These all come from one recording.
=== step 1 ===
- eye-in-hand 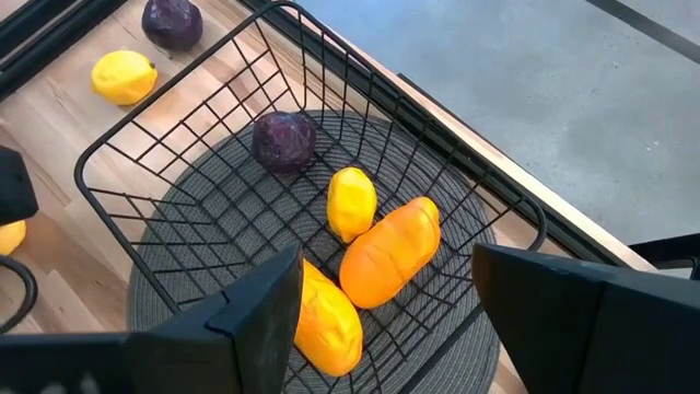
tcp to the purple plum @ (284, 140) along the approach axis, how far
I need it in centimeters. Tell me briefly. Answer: About 24.2 centimeters along the axis.
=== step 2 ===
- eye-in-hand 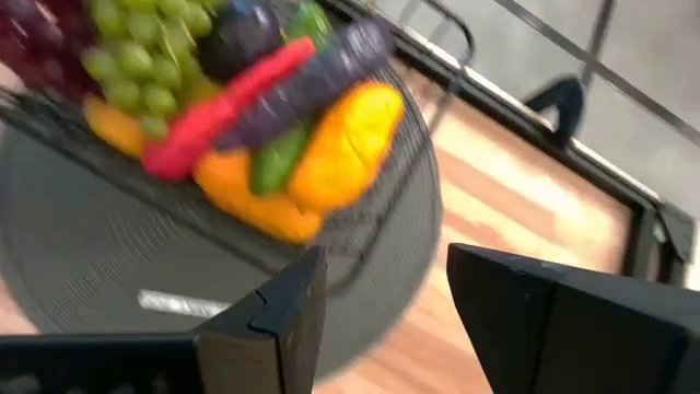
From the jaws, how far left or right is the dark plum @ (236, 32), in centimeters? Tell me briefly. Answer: Approximately 9.0 centimeters left.
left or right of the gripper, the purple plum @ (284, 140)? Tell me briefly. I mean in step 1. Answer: Left, as far as I can tell.
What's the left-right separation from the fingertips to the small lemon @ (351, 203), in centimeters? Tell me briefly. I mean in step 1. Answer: My estimate is 1.6 centimeters left.
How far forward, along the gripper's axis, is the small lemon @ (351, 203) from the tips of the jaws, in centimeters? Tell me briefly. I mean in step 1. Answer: Approximately 20.4 centimeters.
